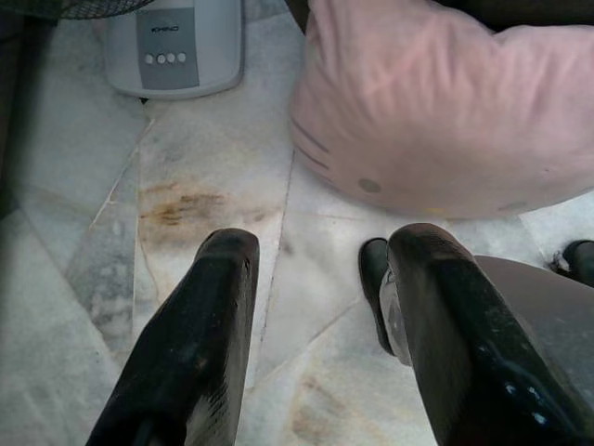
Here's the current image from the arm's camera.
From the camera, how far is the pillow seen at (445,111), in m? 0.358m
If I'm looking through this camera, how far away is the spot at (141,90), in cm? 63.3cm
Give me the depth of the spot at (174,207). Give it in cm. 65.1cm
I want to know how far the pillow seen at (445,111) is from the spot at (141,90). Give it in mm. 506mm
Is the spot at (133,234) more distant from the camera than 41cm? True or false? true
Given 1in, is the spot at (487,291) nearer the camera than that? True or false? false
